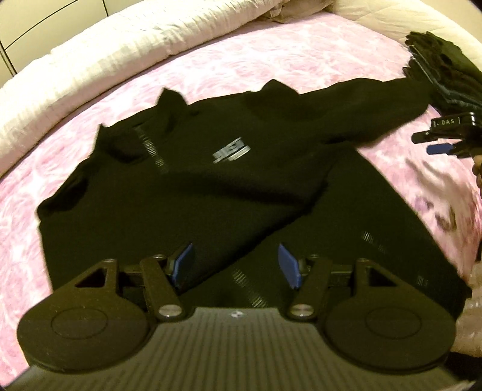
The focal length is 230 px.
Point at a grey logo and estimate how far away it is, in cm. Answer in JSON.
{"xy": [230, 153], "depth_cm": 32.1}
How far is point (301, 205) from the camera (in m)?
0.270
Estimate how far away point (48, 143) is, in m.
0.383
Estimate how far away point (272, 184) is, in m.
0.275
